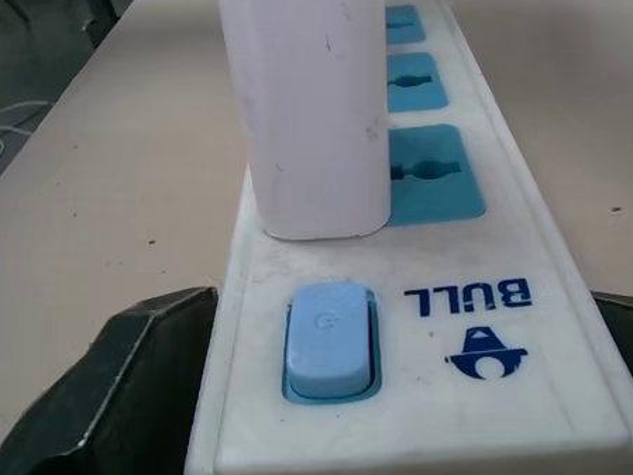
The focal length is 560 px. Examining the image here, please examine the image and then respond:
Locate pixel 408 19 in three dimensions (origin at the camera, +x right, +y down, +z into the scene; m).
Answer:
(0.027, -0.064, 0.163)

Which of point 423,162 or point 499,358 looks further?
point 423,162

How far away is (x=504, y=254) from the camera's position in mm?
82

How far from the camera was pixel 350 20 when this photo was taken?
71mm

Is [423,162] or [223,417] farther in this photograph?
[423,162]

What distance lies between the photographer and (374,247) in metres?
0.087

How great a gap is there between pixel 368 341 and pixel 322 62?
1.46 inches

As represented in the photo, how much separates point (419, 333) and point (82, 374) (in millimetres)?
43

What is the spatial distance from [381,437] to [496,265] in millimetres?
31

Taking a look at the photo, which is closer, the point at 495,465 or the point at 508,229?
the point at 495,465

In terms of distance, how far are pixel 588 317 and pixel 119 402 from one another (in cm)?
6.0

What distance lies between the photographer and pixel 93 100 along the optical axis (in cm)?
23.5

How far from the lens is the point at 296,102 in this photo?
0.077 m

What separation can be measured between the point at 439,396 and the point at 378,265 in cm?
2.3

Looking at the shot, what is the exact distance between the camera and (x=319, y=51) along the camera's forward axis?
0.240 ft

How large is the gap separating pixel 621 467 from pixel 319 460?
3.5 centimetres

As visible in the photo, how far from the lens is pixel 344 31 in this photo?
0.072 m

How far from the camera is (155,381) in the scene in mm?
74

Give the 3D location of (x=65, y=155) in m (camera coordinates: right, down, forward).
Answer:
(-0.088, -0.029, 0.202)

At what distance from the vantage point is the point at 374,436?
0.065 meters

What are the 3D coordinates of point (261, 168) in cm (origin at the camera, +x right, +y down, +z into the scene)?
(-0.8, -1.0, 8.5)
